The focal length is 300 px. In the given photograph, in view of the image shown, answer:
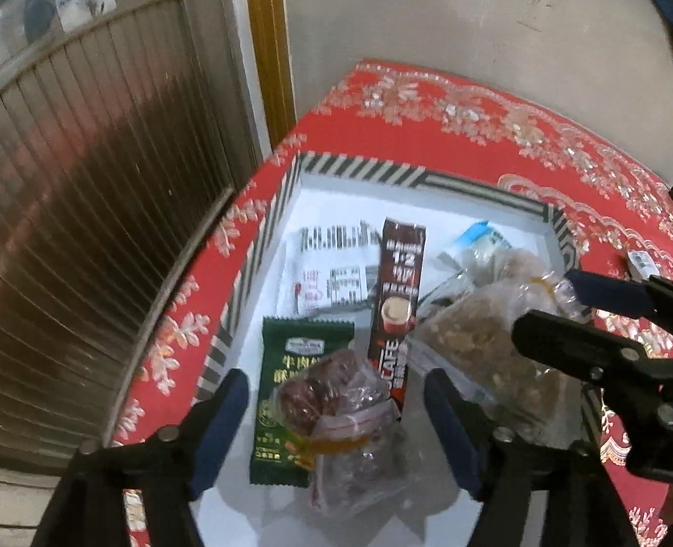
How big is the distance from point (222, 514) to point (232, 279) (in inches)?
6.03

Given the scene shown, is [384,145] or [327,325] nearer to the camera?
[327,325]

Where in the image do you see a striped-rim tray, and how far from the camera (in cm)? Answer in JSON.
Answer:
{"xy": [364, 174], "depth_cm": 22.3}

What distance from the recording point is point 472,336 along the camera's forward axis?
0.124m

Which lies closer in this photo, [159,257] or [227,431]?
[227,431]

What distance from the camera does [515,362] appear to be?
0.112 metres

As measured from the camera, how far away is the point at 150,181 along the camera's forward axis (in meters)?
0.356

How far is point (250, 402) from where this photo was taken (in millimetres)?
153

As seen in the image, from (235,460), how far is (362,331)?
0.106 meters

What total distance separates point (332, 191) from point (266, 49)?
17.48 inches

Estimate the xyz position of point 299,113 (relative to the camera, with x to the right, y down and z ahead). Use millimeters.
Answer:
(-87, -387, 641)

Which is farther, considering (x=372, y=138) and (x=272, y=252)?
(x=372, y=138)

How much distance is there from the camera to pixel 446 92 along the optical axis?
390 mm

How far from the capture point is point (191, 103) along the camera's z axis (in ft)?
1.254

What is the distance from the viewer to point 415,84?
0.397m

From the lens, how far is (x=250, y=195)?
247mm

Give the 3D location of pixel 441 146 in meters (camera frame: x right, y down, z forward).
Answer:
(0.115, -0.141, 0.294)

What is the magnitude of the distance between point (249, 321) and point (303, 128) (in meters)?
0.236
